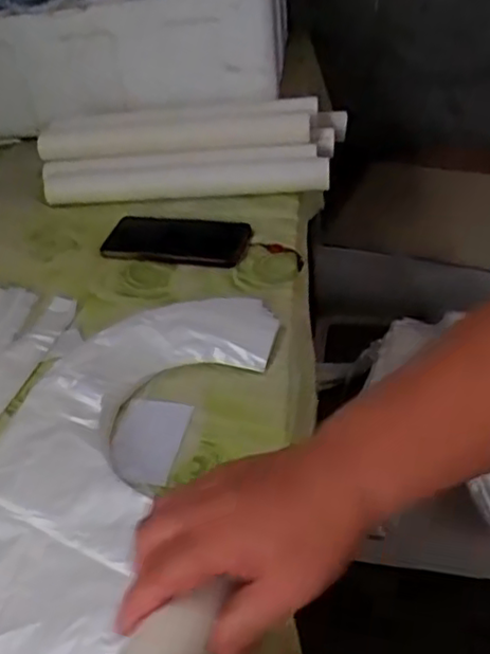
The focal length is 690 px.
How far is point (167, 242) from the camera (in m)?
0.803
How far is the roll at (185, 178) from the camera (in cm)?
87.3
